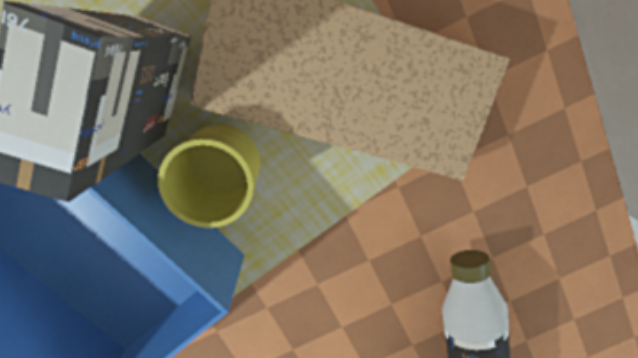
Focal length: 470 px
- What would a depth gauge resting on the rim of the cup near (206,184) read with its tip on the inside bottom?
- 5.8 cm.
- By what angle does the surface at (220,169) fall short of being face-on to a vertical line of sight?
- 0°.
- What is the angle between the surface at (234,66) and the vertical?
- 90°.
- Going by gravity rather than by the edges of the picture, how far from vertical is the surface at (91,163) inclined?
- 0°.
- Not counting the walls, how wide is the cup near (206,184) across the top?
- 5.0 cm.
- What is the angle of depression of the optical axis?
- 73°.
